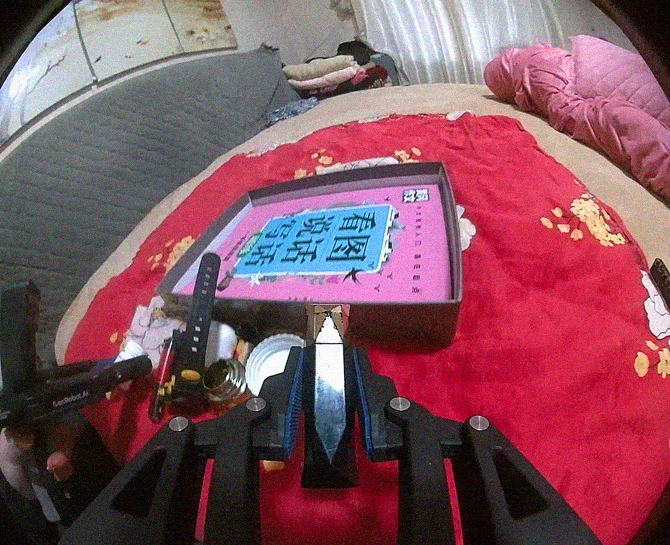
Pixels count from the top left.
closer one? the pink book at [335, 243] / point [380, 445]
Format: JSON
{"answer": "point [380, 445]"}
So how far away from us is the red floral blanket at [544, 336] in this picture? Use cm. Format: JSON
{"answer_cm": 12.5}
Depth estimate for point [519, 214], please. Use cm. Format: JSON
{"answer_cm": 21.1}
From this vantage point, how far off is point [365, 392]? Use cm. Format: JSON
{"answer_cm": 8.3}
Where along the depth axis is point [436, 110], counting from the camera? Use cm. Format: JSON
{"answer_cm": 59.8}
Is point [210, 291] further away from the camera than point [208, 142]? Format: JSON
{"answer": false}
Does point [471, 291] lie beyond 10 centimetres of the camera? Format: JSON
{"answer": true}
